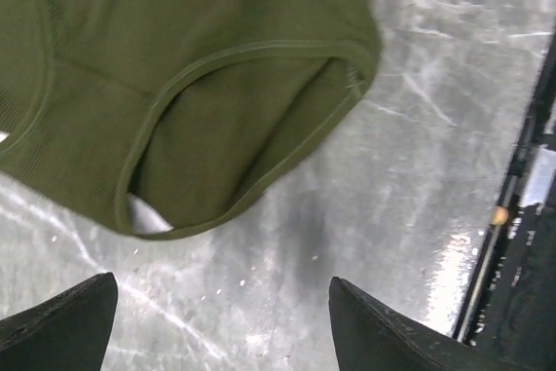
[request] Check the distance from my fingertips to the green fabric at x=166, y=101. In inches, please. Number only.
[reply] 5
